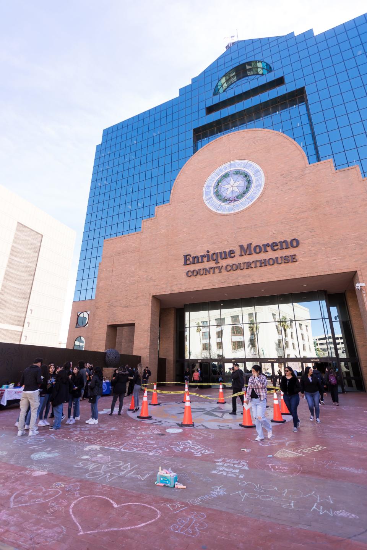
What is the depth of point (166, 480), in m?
4.289
